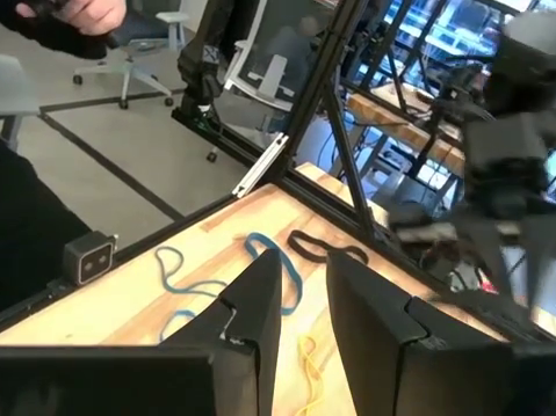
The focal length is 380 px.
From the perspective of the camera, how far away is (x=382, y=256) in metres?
0.718

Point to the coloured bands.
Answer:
(298, 285)

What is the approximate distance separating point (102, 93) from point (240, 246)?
2537 mm

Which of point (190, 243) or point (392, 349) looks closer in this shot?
point (392, 349)

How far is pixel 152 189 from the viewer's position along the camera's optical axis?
200.2 cm

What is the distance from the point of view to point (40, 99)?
228.7 cm

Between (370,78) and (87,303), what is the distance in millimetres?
1826

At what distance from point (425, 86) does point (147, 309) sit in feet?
8.714

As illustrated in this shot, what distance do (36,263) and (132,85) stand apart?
8.738ft

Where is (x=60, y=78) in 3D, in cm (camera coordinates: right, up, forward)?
(-150.7, 90.2, 259.3)

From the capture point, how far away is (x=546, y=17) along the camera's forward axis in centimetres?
27.4

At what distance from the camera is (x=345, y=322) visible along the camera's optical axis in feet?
0.298

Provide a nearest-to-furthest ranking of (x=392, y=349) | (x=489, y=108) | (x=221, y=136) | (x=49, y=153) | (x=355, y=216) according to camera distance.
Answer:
(x=392, y=349) → (x=489, y=108) → (x=355, y=216) → (x=221, y=136) → (x=49, y=153)

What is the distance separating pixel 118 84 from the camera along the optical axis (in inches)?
113.13

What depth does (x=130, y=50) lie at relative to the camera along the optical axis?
9.190ft

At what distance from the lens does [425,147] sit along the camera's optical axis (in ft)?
5.302

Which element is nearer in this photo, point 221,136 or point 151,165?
point 221,136

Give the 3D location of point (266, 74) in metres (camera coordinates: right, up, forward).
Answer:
(-0.072, 0.823, 2.324)
